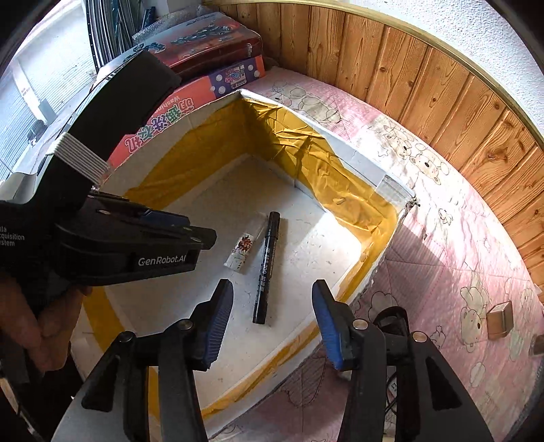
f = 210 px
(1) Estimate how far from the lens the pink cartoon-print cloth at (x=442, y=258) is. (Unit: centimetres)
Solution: 23.7 centimetres
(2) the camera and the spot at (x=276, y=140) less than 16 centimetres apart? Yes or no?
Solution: no
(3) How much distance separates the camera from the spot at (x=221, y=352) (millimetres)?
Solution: 203 millimetres
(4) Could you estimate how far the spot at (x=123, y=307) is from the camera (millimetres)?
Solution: 219 millimetres
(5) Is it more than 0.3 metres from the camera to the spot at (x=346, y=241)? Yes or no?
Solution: no
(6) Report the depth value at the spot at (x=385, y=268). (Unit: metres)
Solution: 0.238 metres
